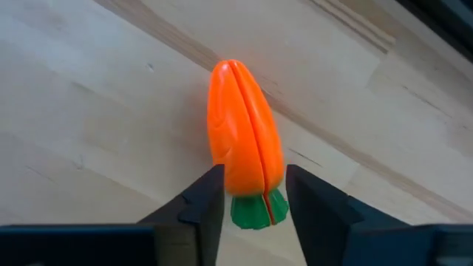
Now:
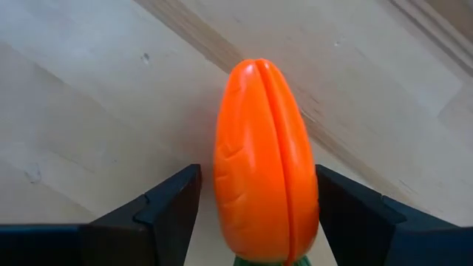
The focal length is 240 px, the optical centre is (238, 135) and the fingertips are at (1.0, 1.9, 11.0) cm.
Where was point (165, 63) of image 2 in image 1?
[164, 69]
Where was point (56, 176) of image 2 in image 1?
[95, 162]
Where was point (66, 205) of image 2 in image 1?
[104, 182]
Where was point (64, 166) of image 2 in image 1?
[100, 153]
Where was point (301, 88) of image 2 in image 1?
[264, 76]
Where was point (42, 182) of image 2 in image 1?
[85, 167]
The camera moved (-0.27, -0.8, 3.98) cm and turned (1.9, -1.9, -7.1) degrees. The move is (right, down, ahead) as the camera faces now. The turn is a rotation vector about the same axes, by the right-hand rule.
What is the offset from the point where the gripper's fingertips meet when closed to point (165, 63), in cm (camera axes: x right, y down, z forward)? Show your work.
Same point in image 1: (164, 69)
Lens distortion: small
With the camera's turn undone = (164, 69) rotated by (-1.9, 1.9, 7.1) degrees = (181, 70)
Disparity in x = 181 - 165 = 16 px
Pixels from centre = 181 - 238 = -57 px
Depth = (focal length · move right - pixels from centre · move ahead) / disparity = (240 · (-0.27) - (-57) · 3.98) / 16 = (-64.8 - (-226.86)) / 16 = 162.06 / 16 = 10.1 cm
Right of the camera = (x - centre x) · depth / focal length = (165 - 238) · 10.1 / 240 = -3.1 cm
Down from the camera = (y - centre y) · depth / focal length = (63 - 135) · 10.1 / 240 = -3.0 cm
From the fingertips = (right, down, depth) - fingertips = (-3.1, -3.0, 10.1) - (1.0, 1.9, 11.0) = (-4.1, -4.9, -0.9) cm
Is that point where the fingertips would close? no
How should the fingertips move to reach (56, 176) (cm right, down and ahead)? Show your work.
Same point in image 1: (95, 162)
Lens distortion: small
With the camera's turn undone = (95, 162) rotated by (-1.9, 1.9, 7.1) degrees = (102, 152)
Disparity in x = 102 - 56 = 46 px
Pixels from centre = 102 - 238 = -136 px
Depth = (focal length · move right - pixels from centre · move ahead) / disparity = (240 · (-0.27) - (-136) · 3.98) / 46 = (-64.8 - (-541.28)) / 46 = 476.48 / 46 = 10.4 cm
Right of the camera = (x - centre x) · depth / focal length = (56 - 238) · 10.4 / 240 = -7.9 cm
Down from the camera = (y - centre y) · depth / focal length = (176 - 135) · 10.4 / 240 = 1.8 cm
From the fingertips = (right, down, depth) - fingertips = (-7.9, 1.8, 10.4) - (1.0, 1.9, 11.0) = (-8.9, -0.1, -0.6) cm
Is that point where the fingertips would close? no
